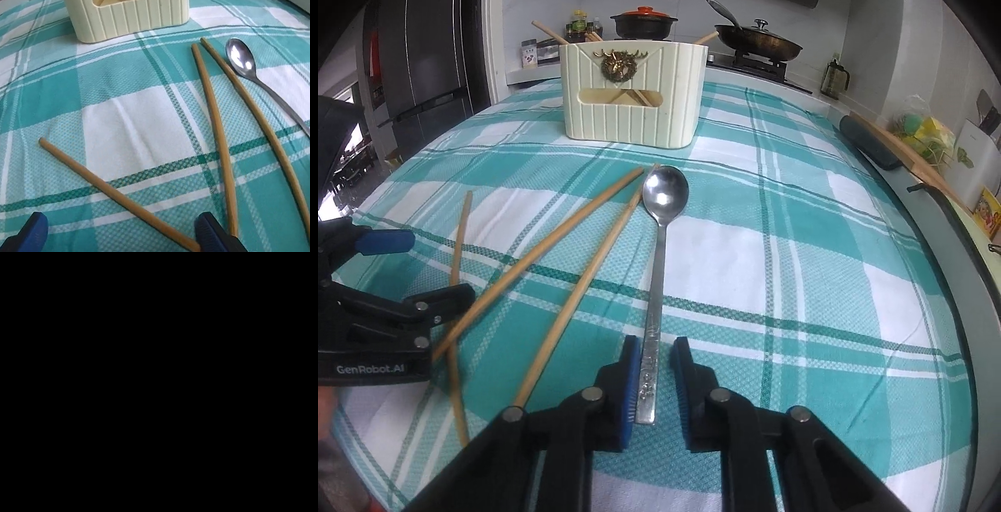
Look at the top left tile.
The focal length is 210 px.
The range from the camera to pixel [131, 22] is 242 mm.
Along the camera's viewing axis, pixel [2, 37] is 345 mm out.
Of pixel [157, 31] and pixel [188, 161], the camera is farther from pixel [157, 31].
The camera's distance to pixel [182, 231] comes out to 109 mm.
Pixel [30, 198] appears at a camera distance of 124 mm.
Judging by eye, pixel [80, 137] is 155 mm from the camera.
The actual distance between pixel [188, 161] and pixel [182, 231] is close to 47 mm.
Pixel [157, 31] and pixel [80, 137] sit about 179 mm from each other.
